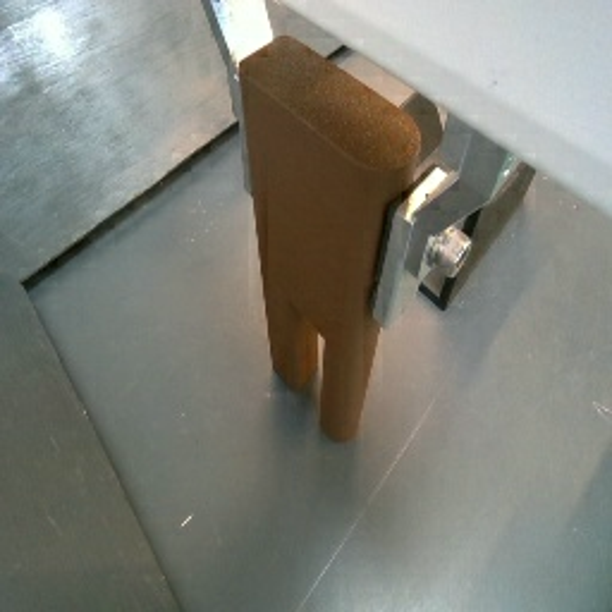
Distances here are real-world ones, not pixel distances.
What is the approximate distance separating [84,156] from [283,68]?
0.766 feet

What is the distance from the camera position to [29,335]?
0.239 metres

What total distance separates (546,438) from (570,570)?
0.172ft

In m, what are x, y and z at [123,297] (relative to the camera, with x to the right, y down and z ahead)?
(-0.129, -0.006, 0.273)

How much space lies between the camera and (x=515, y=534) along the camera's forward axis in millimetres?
196

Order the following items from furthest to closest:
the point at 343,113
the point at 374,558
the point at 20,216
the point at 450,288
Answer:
the point at 20,216 → the point at 450,288 → the point at 374,558 → the point at 343,113

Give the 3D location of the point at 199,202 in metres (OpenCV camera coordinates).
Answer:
(-0.084, -0.068, 0.316)

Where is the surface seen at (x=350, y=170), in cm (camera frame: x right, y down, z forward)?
(1.5, -3.0, 10.7)

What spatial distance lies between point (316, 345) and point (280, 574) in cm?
9.5

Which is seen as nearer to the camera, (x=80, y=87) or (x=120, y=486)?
(x=120, y=486)

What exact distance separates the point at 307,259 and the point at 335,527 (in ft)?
0.382

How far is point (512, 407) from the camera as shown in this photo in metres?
0.228

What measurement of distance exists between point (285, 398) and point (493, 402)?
0.128 metres

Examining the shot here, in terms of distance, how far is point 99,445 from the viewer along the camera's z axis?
21.4 cm

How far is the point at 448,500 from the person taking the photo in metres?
0.205

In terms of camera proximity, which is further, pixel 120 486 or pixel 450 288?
pixel 450 288

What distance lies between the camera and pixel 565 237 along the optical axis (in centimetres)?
28.7

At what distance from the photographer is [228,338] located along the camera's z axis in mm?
255

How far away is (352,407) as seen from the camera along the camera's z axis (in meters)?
0.195

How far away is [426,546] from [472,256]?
0.137 m

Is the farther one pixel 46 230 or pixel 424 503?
pixel 46 230

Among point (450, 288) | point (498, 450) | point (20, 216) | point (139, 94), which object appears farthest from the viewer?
point (139, 94)

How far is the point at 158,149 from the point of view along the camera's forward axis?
1.038 ft
